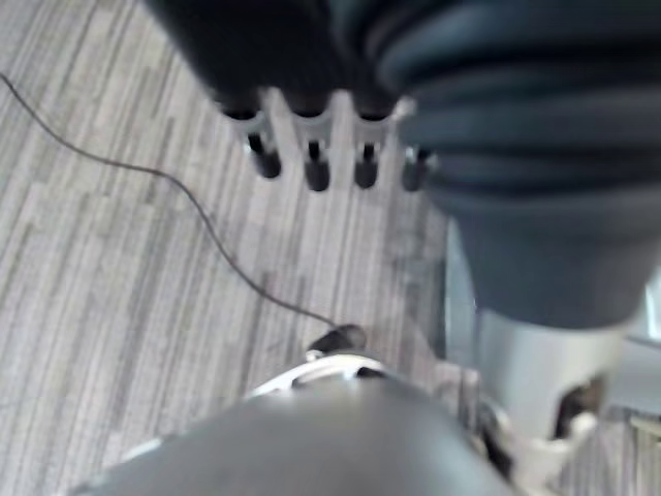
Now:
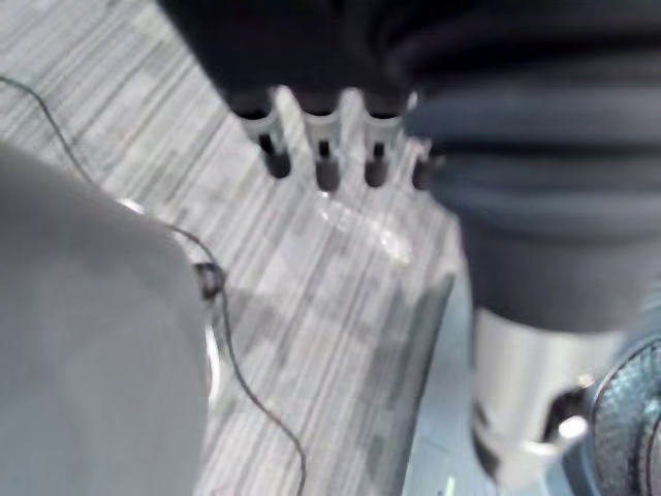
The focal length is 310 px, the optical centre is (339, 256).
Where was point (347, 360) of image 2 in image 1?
[362, 220]
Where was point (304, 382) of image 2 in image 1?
[324, 246]
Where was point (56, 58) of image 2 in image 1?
[30, 24]
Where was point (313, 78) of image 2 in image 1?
on the gripper
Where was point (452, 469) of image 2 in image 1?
hidden
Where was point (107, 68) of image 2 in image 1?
[72, 17]
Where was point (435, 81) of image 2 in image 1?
on the gripper
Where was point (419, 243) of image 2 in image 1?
hidden
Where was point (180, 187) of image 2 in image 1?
[162, 100]
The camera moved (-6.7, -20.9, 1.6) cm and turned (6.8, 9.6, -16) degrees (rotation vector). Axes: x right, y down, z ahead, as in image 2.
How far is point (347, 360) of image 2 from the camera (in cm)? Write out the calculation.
Same point in image 1: (362, 220)
Lens distortion: small
With the camera's turn undone = (362, 220) rotated by (-6.8, -9.6, 16) degrees = (314, 257)
Disparity in y = 257 - 360 = -103 px
Pixels from centre = 257 - 256 = 1 px
Depth = (focal length * move down - pixels from centre * move ahead) / disparity = (310 * (-20.9) - 1 * 1.6) / (-103) = (-6479 - 1.6) / (-103) = -6480.6 / (-103) = 62.9 cm
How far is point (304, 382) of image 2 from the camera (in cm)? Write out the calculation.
Same point in image 1: (324, 246)
Lens distortion: small
With the camera's turn undone = (324, 246) rotated by (-6.8, -9.6, 16) degrees = (270, 271)
Disparity in y = 271 - 382 = -111 px
Pixels from centre = 271 - 256 = 15 px
Depth = (focal length * move down - pixels from centre * move ahead) / disparity = (310 * (-20.9) - 15 * 1.6) / (-111) = (-6479 - 24) / (-111) = -6503 / (-111) = 58.6 cm
